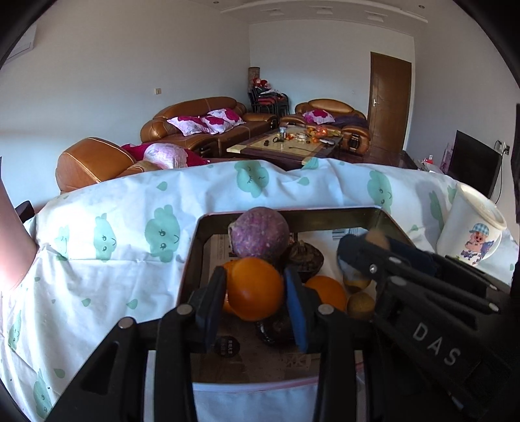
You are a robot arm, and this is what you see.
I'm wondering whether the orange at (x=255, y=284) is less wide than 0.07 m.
Yes

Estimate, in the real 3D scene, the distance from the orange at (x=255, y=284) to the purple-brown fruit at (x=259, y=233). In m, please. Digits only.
0.059

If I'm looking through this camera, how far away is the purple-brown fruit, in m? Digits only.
0.154

